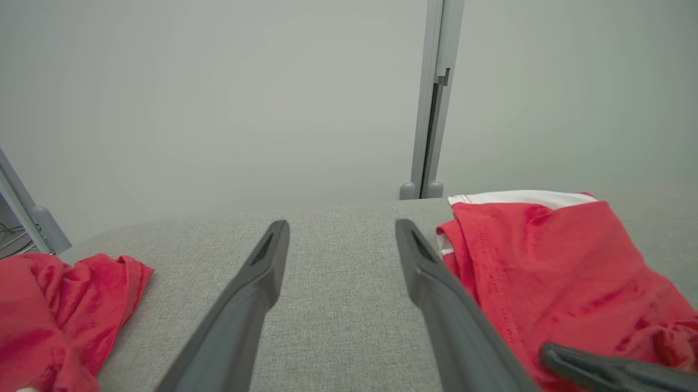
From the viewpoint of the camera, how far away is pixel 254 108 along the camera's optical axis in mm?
573

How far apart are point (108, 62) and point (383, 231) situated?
63.2cm

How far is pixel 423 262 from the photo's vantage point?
82mm

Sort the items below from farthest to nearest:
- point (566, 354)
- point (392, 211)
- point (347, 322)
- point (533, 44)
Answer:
point (533, 44), point (392, 211), point (347, 322), point (566, 354)

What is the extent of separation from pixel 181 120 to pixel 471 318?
67.7cm

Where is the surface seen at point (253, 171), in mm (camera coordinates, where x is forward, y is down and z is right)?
(647, -90, -228)

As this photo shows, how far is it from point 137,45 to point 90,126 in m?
0.22

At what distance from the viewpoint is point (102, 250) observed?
30.4 centimetres

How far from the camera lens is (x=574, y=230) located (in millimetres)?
186

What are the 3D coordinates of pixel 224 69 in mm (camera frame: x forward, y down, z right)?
(529, -281, -248)

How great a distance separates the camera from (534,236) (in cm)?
19.0

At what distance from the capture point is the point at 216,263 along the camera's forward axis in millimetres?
264

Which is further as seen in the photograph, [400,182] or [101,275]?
[400,182]

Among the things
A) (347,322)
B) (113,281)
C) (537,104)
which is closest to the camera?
(347,322)

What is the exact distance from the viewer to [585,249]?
0.17m

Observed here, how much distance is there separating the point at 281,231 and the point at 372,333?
12.9 centimetres

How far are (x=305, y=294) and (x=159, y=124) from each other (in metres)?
0.57

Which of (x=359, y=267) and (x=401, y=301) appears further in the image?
(x=359, y=267)

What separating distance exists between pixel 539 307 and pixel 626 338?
4.7 cm

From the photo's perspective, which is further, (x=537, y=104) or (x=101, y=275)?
(x=537, y=104)

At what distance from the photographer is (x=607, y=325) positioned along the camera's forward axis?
141 millimetres

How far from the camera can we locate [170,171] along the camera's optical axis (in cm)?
62.9

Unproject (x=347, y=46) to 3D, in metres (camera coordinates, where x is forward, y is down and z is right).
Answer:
(0.526, -0.324, -0.001)
